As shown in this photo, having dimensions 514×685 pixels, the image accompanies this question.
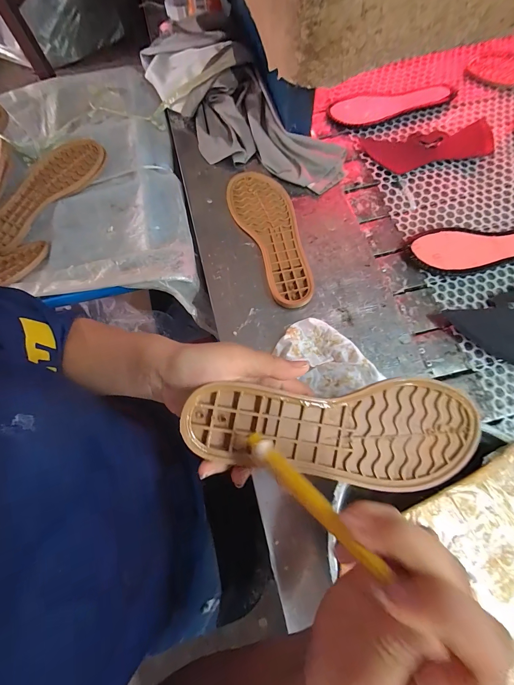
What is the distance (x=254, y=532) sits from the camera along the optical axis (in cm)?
42.3

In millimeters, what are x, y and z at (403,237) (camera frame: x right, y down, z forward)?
(225, -162, 453)

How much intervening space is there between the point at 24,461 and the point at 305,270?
1.146 feet

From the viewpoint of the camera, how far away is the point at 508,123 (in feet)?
1.692

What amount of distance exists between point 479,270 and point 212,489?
51.0 centimetres

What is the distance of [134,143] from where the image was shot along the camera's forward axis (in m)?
0.516

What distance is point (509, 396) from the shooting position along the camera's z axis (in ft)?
1.199

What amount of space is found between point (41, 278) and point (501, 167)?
72.8 cm

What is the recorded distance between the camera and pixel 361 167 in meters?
0.502

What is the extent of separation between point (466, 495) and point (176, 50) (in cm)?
78.1

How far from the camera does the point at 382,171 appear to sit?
489mm

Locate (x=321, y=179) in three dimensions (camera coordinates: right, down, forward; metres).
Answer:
(0.099, -0.252, 0.457)

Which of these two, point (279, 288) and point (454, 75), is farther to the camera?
point (454, 75)

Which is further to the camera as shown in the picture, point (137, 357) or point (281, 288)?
point (281, 288)

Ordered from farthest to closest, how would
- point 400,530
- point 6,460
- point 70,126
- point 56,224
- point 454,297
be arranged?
point 70,126 > point 56,224 > point 454,297 > point 6,460 > point 400,530

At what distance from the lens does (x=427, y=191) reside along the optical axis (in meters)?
0.473

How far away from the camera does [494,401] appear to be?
0.365 m

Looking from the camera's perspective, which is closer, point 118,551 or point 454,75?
point 118,551

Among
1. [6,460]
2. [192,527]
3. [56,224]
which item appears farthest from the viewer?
[56,224]

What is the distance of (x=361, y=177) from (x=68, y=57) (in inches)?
34.11

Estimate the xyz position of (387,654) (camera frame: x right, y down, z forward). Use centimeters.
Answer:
(5.4, 12.9, 12.1)

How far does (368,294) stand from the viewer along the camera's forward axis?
397 mm

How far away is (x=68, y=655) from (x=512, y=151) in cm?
80.4
